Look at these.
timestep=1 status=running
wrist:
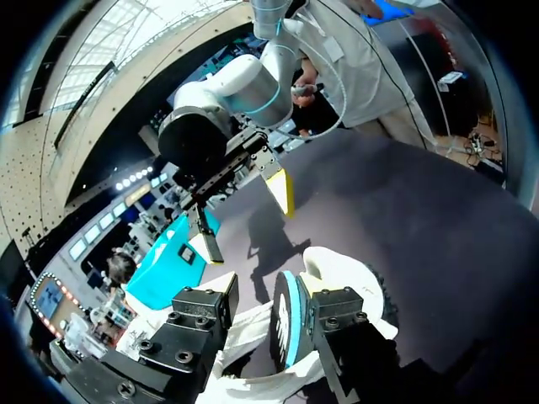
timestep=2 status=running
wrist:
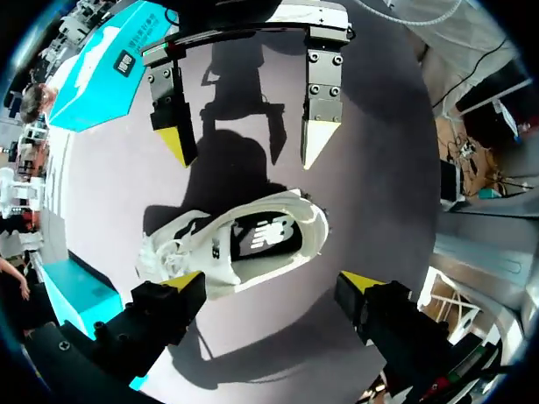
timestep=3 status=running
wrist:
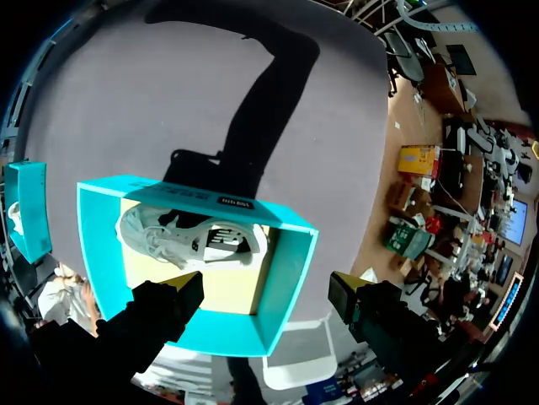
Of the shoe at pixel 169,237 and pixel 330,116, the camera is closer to the shoe at pixel 169,237.
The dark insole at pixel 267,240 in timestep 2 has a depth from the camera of 22.1 centimeters.
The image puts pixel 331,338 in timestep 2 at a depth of 25.2 centimeters.
